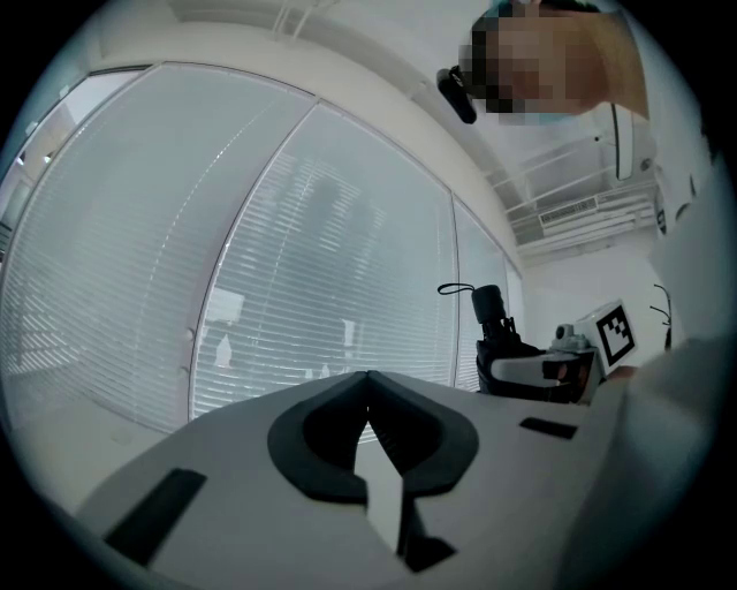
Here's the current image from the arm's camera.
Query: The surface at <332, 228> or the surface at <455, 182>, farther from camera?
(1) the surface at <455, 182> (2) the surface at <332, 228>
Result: 1
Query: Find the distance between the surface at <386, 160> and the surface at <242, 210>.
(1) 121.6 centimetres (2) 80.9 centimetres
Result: 2
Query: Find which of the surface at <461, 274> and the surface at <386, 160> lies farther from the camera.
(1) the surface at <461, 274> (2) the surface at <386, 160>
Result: 1
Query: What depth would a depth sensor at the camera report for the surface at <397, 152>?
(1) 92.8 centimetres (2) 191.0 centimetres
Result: 1
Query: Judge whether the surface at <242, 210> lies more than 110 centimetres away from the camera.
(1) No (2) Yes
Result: 1
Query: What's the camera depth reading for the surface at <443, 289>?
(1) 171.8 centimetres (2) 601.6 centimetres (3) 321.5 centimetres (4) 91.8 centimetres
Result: 4
